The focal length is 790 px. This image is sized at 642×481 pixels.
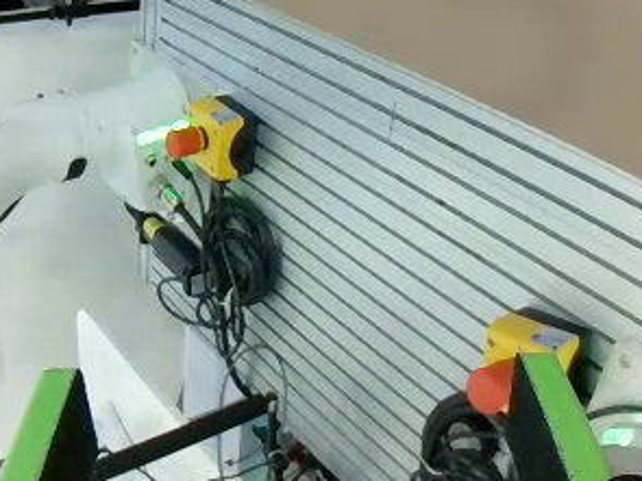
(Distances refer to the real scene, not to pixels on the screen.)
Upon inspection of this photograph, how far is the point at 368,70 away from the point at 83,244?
804 millimetres

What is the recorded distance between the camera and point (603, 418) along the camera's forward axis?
0.63 m

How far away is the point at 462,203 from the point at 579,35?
1.004 feet

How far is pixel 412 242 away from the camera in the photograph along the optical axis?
79.0 centimetres

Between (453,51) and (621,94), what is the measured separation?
0.13 meters

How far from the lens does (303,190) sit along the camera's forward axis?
91.0 cm

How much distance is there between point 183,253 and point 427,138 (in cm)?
50.0

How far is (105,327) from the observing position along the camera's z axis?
1353mm

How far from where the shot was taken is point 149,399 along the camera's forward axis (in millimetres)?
1223

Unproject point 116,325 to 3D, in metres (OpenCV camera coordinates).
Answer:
(-0.383, 0.165, 1.457)

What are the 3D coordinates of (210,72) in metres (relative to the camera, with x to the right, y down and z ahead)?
(-0.143, -0.216, 1.000)

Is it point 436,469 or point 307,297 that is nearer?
point 436,469

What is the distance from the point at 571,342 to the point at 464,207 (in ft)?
0.54

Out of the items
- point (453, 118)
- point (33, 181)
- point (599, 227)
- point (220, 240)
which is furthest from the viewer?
point (220, 240)

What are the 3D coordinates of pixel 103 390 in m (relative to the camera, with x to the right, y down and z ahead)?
(-0.384, 0.273, 1.364)

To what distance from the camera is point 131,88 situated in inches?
39.63

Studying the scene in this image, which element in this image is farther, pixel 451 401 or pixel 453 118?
pixel 451 401

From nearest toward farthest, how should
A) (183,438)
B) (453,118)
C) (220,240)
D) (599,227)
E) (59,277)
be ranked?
1. (599,227)
2. (453,118)
3. (183,438)
4. (220,240)
5. (59,277)

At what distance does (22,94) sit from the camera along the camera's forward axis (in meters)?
1.22

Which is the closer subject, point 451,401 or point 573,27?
point 573,27

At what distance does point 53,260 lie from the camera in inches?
54.56

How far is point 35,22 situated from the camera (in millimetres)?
1225

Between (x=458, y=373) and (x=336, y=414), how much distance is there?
24.1cm
